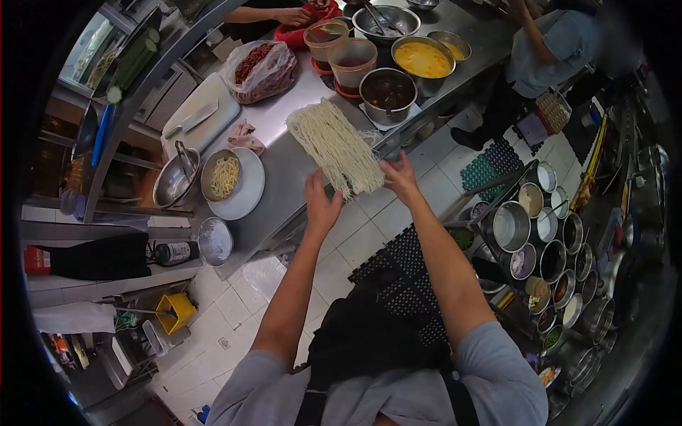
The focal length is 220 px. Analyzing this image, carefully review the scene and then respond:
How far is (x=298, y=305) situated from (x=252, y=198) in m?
0.339

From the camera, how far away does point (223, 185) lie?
581 mm

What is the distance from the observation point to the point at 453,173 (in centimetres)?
136.3

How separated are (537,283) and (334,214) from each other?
2.124 ft

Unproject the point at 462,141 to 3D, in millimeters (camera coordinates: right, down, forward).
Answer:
(794, -551, 1355)

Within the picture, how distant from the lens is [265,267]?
1.103m

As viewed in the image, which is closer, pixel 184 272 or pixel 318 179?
pixel 318 179

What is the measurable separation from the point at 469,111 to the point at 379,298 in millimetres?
1503

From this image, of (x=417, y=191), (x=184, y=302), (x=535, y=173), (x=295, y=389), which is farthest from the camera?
(x=184, y=302)

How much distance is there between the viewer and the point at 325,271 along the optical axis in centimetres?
144.8

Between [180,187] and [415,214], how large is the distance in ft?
2.679

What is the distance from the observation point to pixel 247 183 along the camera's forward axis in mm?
590

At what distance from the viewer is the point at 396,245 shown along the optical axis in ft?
4.611

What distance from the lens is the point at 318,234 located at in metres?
0.481

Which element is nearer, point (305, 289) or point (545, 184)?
point (305, 289)

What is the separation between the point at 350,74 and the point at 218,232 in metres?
0.655

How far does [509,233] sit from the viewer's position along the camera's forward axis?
23.56 inches

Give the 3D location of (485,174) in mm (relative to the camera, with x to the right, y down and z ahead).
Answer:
(942, -306, 1314)

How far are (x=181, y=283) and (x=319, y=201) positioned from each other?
1.840 meters

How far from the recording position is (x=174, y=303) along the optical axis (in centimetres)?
129.3

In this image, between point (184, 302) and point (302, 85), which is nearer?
point (302, 85)

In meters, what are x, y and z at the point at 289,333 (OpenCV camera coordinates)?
(-0.122, 0.225, 0.366)

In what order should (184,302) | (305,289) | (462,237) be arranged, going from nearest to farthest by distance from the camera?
(305,289)
(462,237)
(184,302)
